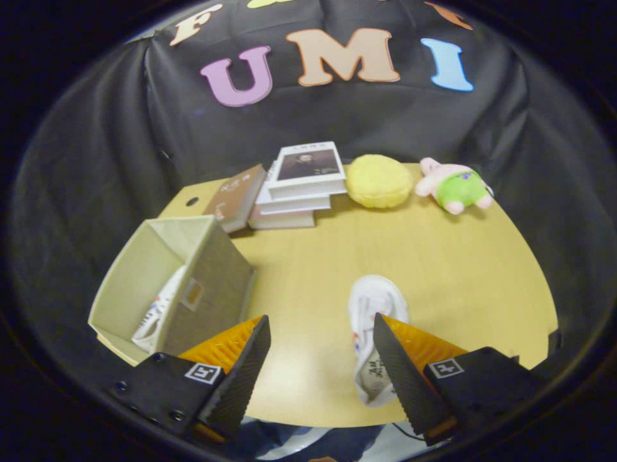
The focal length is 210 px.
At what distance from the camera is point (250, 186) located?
0.57 m

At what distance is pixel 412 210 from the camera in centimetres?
49.7

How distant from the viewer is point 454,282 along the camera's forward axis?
31.7 cm

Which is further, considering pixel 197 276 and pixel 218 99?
pixel 218 99

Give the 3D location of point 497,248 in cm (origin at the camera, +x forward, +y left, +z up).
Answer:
(34.7, -44.1, -4.2)

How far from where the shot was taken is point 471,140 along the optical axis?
0.60m

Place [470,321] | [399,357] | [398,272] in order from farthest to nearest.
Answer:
1. [398,272]
2. [470,321]
3. [399,357]

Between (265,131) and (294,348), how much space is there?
889 millimetres

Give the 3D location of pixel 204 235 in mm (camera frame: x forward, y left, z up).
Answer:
(273, 147, -5)

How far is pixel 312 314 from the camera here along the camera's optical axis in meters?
0.33

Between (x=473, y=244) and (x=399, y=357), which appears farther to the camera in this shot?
(x=473, y=244)

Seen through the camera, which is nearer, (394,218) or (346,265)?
(346,265)

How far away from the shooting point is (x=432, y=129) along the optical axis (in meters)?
0.63

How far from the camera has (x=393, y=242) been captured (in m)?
0.42

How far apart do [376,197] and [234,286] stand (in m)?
0.37

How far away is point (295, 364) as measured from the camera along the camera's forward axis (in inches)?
10.15

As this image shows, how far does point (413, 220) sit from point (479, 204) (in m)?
0.19

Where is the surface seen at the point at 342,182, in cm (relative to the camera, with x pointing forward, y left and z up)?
(44.0, -7.3, 12.1)

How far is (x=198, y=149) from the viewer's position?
875 mm

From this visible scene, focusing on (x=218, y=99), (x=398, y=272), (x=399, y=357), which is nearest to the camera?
(x=399, y=357)

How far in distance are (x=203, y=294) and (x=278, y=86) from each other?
85.0 centimetres

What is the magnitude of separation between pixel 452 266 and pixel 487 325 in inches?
6.26

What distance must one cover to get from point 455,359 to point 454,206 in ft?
1.50
